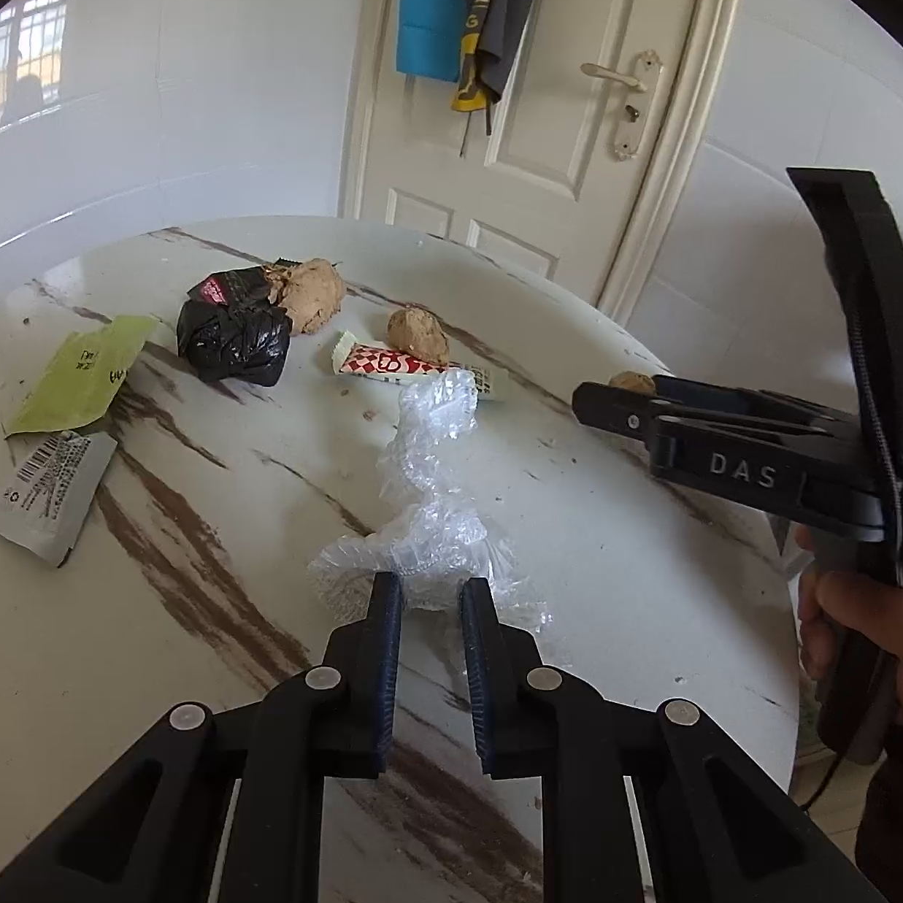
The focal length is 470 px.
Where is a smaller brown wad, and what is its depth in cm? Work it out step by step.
Pixel: (419, 336)
Edge pixels: (411, 357), (430, 311)
Size in the image = √((430 − 411)² + (357 − 311)²) = 50 px
True size ≈ 2.5 cm
Distance = focal length × true size ÷ size in the image = 470 × 2.5 ÷ 50 = 23.5 cm
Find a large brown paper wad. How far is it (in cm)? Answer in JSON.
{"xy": [313, 306], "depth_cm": 23.9}
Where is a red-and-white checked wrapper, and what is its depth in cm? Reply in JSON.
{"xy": [397, 365], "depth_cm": 22.8}
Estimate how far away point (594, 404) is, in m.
0.207
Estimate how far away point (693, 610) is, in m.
0.171
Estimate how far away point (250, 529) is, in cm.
16.7
